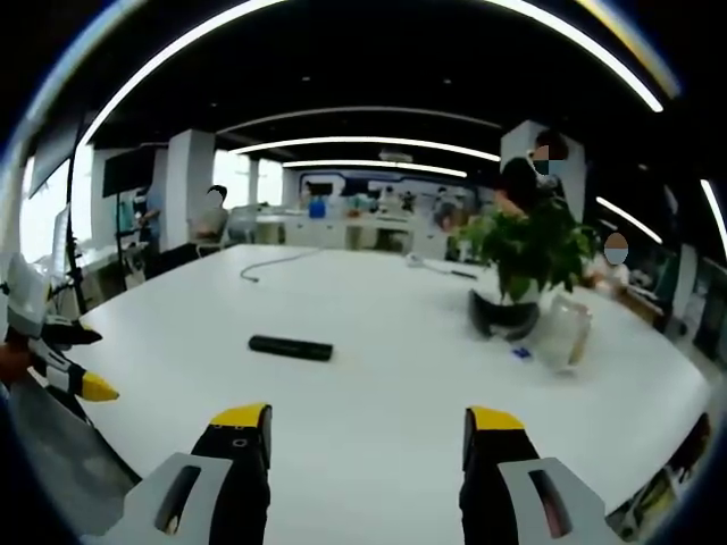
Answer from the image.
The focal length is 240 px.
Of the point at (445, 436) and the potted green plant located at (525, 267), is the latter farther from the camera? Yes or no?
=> Yes.
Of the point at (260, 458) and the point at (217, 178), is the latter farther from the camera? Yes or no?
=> Yes.
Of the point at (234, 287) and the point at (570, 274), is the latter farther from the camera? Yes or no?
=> No.
